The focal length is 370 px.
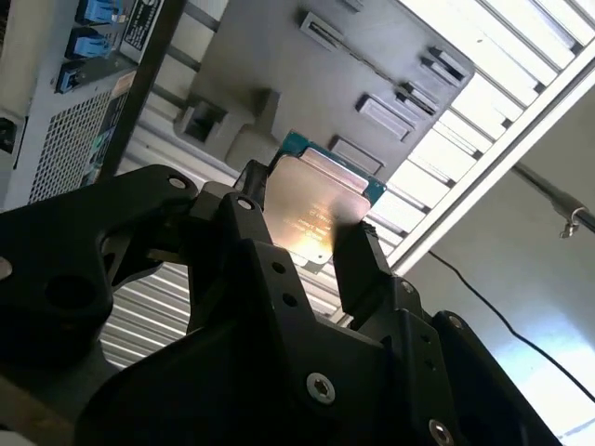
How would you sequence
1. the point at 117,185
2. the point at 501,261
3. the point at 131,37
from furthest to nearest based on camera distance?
the point at 501,261 → the point at 131,37 → the point at 117,185

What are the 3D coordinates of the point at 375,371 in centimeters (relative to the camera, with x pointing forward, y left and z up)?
(8.0, -1.7, -3.3)

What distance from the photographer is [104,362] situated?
6.5cm

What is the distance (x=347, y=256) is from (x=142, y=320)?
1.502 ft

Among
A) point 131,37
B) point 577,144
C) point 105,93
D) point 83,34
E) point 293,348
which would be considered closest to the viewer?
point 293,348

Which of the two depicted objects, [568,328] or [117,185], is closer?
[117,185]

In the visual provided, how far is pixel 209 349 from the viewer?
0.070 metres

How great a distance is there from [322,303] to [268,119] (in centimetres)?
30.0

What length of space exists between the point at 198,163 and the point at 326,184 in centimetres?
28.6

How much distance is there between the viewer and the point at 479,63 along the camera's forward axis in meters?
0.340

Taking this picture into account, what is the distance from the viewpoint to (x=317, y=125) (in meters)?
0.363

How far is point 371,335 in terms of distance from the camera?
0.339 feet

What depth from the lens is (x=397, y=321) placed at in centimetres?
9.5

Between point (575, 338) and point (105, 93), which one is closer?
point (105, 93)

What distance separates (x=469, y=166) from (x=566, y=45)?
0.438 feet

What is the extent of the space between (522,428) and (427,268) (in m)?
1.526

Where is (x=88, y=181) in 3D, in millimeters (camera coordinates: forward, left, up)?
(355, 203, 40)

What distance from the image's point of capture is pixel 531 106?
0.360 m

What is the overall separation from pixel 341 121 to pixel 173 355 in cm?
32.6

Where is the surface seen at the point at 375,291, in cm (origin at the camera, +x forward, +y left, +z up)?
(12.1, -2.6, -2.3)

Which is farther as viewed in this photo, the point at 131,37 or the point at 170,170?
the point at 131,37

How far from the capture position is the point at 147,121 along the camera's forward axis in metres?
0.366

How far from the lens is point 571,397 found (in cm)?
198.5
